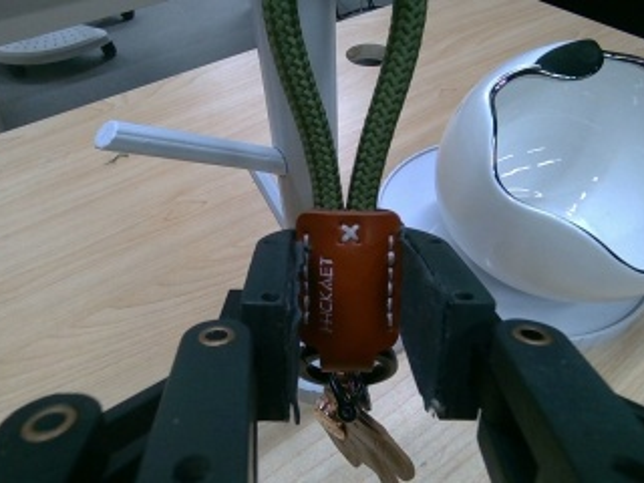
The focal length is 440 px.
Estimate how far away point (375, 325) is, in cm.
9.6
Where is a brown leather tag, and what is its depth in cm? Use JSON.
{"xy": [349, 290], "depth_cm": 9.4}
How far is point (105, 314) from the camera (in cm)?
25.7
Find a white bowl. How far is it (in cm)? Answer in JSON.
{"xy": [584, 157], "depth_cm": 25.0}
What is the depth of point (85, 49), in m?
1.626
